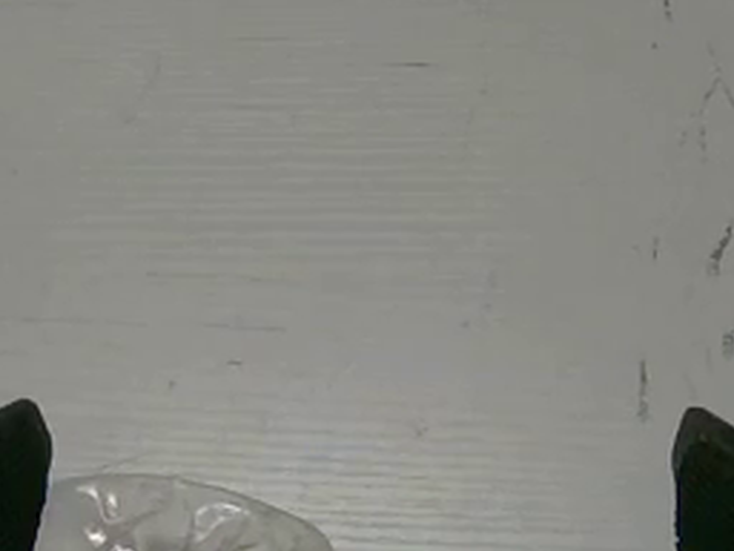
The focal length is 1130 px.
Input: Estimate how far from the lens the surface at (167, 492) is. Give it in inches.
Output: 10.0 inches
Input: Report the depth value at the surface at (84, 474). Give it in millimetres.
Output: 257 millimetres
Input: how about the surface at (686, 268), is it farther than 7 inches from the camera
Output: yes
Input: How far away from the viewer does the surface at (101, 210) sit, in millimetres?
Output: 292 millimetres
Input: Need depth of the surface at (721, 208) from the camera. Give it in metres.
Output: 0.284 metres
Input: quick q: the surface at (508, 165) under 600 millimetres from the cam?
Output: yes
